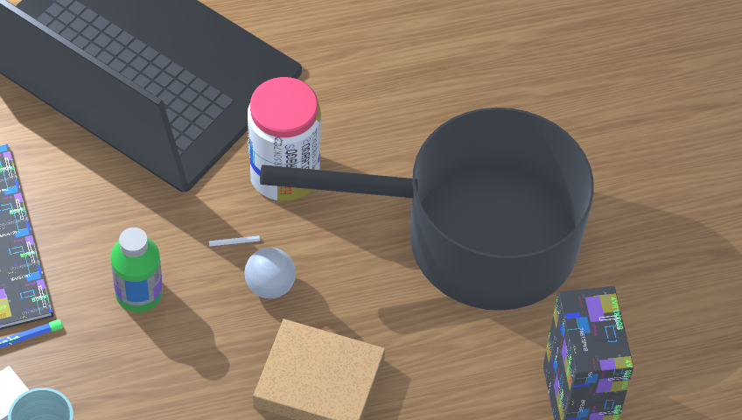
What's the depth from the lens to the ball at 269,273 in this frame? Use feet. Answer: About 7.6 feet from the camera.
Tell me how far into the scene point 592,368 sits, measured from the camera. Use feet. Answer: 7.1 feet from the camera.
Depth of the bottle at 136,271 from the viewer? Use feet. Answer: Depth: 7.5 feet.
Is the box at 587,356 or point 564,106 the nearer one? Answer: It looks like the box at 587,356 is nearer.
